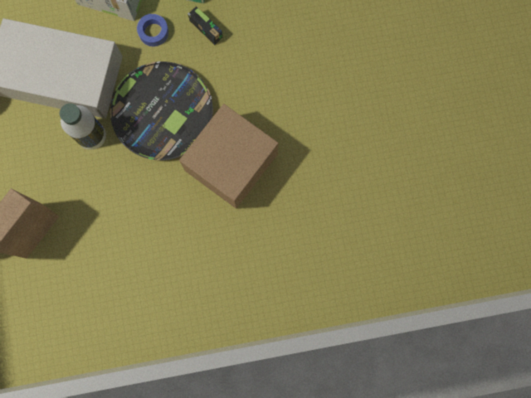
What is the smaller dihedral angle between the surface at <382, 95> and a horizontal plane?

0°

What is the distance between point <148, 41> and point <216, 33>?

11cm

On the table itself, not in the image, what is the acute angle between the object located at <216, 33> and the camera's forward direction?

47°

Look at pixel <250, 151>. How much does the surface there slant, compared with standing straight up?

90°

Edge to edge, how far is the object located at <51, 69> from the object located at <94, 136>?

1cm

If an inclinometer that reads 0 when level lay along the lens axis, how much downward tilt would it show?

80°

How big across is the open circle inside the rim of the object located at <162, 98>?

17cm

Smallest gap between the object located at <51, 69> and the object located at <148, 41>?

4cm

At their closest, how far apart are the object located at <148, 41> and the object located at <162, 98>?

3cm

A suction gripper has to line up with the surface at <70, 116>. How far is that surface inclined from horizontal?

1°

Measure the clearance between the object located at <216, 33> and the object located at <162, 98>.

6cm

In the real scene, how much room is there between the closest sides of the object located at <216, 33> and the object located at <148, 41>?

4cm

